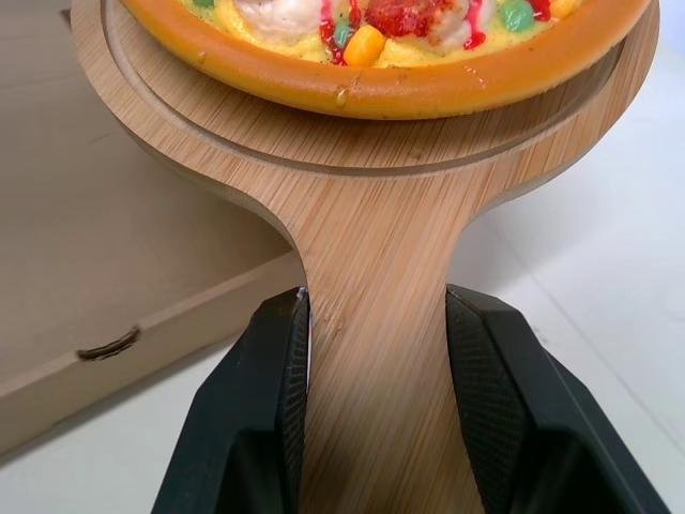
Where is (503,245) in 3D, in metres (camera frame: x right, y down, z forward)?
(0.089, -0.008, 0.233)

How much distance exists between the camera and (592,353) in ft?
0.685

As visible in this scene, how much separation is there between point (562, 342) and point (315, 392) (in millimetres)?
169

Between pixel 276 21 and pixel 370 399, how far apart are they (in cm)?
9.8

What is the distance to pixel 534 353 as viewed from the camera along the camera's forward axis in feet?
0.219

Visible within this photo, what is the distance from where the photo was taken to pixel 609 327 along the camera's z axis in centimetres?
22.0

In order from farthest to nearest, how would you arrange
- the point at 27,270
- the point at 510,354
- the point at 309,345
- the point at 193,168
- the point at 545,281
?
1. the point at 545,281
2. the point at 27,270
3. the point at 193,168
4. the point at 309,345
5. the point at 510,354

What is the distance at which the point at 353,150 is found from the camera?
0.109m

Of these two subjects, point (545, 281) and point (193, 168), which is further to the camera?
point (545, 281)

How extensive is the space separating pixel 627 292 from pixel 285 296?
0.228 meters

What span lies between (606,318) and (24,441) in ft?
0.864

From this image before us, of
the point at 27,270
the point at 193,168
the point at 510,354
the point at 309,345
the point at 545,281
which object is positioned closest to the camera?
the point at 510,354

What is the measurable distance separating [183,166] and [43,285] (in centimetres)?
10.0

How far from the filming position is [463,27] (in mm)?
106

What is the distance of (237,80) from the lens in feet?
0.335

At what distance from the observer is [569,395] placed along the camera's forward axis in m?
0.061

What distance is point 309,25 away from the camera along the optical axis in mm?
108

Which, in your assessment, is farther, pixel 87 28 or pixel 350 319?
pixel 87 28

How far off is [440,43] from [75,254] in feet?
0.546

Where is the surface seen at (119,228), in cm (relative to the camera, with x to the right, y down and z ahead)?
(-10.3, -1.4, 18.8)

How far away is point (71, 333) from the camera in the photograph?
0.159m

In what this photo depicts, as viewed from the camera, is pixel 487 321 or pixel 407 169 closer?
pixel 487 321

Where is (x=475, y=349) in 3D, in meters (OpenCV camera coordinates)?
(0.024, 0.016, 0.076)
